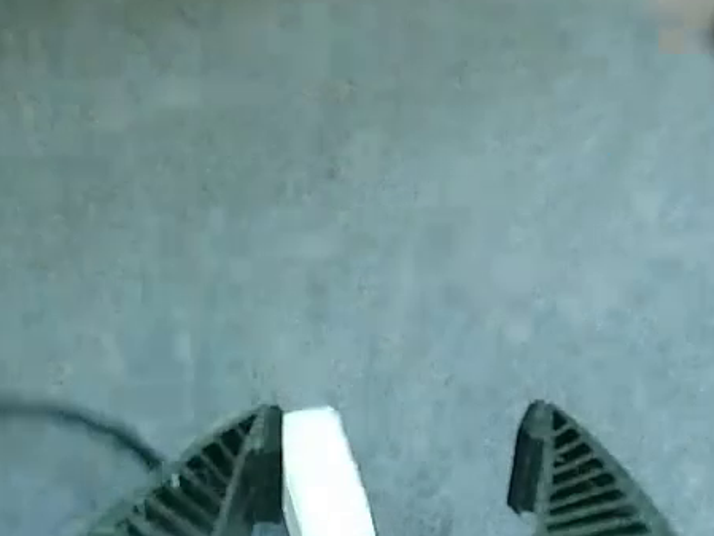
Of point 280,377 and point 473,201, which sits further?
point 473,201

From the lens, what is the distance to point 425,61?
1.099 ft

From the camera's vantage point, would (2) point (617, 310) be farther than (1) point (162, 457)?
Yes

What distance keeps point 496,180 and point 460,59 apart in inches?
2.78

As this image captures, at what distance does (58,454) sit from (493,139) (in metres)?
0.213

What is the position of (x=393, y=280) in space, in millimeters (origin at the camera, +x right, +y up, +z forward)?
(14, -5, 272)

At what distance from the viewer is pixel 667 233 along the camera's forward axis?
0.301 meters

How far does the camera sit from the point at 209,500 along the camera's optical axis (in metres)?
0.101

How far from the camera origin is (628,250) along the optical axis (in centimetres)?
29.5

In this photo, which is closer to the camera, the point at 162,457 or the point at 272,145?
the point at 162,457

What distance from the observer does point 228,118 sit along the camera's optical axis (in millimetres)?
303

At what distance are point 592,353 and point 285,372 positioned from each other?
0.115 m

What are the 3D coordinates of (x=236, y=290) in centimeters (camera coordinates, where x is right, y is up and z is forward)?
(-4.4, -0.8, 26.1)

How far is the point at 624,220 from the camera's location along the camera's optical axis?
30.2 centimetres

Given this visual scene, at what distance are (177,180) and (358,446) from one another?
0.126 m

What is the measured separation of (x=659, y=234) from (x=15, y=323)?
0.824 feet

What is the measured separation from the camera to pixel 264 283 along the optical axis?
0.264 metres

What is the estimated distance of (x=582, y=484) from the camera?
0.339 ft

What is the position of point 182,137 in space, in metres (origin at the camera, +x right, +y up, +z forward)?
(-0.072, 0.054, 0.295)

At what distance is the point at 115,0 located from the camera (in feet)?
1.089

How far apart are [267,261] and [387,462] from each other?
0.086 m
